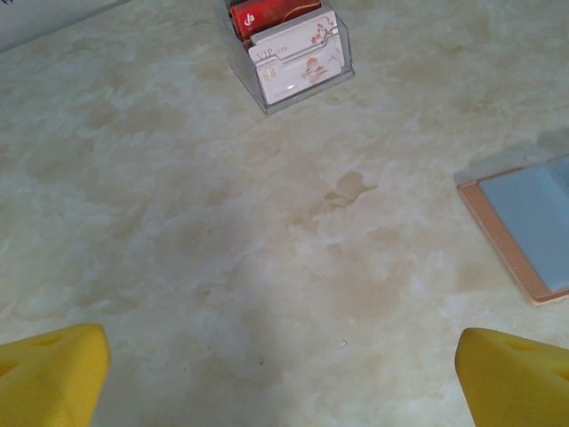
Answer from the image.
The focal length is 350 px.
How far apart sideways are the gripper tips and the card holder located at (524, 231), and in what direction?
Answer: Right: 18.3 centimeters.
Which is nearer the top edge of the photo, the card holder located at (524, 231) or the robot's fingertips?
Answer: The card holder located at (524, 231).
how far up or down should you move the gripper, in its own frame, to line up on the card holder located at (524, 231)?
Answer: Down: 5.2 centimeters.
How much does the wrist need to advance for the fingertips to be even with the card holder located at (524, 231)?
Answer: 16.0 centimeters.
